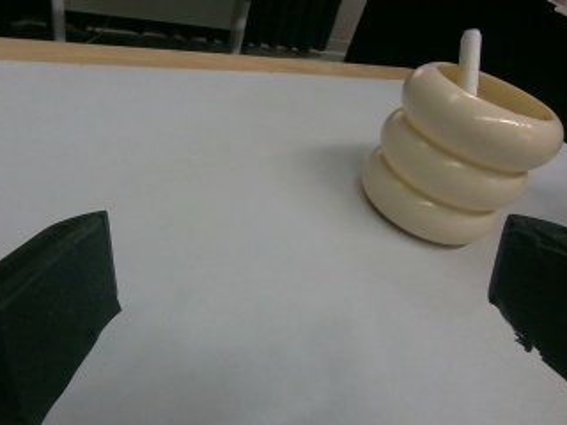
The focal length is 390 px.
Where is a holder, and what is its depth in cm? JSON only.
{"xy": [458, 160], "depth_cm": 23.4}
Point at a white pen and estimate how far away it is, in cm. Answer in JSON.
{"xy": [470, 59], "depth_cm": 26.1}
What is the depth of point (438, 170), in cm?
23.9
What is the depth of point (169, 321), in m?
0.174
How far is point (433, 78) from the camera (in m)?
0.238
